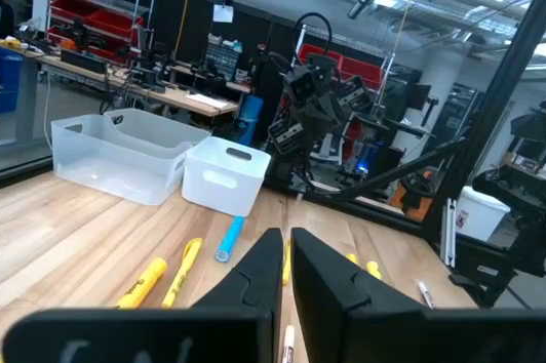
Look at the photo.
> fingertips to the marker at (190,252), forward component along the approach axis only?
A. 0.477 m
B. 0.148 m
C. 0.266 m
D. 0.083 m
C
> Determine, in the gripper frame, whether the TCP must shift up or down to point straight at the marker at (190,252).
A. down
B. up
A
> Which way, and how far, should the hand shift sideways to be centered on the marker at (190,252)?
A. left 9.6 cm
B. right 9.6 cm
A
